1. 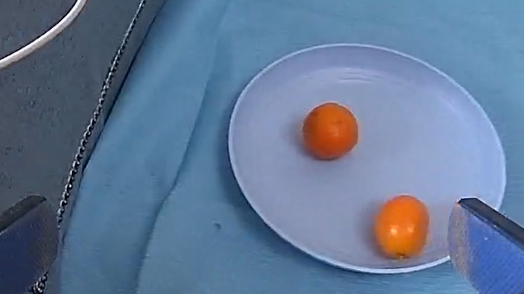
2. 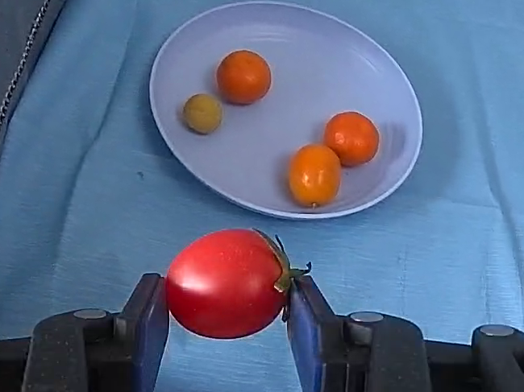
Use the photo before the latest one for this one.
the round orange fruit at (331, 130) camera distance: 40.3 cm
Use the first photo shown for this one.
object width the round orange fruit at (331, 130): 3.9 cm
